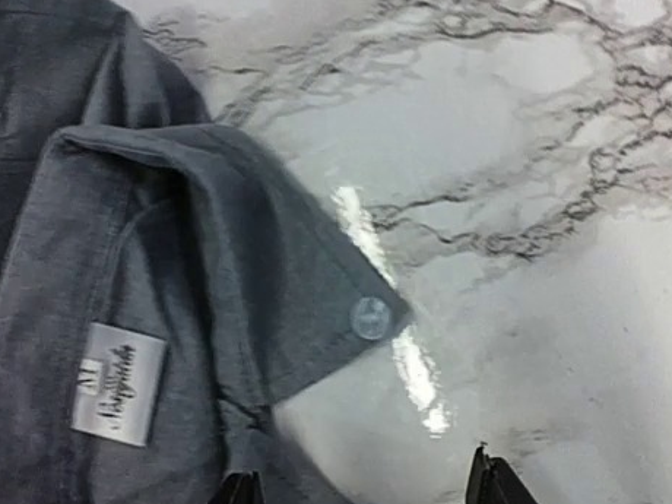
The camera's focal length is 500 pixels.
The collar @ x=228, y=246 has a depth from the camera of 136 mm.
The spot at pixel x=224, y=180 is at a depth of 139 mm.
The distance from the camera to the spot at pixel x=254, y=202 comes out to 149 mm.
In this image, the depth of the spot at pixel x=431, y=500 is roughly 130 mm.
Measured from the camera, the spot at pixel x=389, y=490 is 135 mm away.
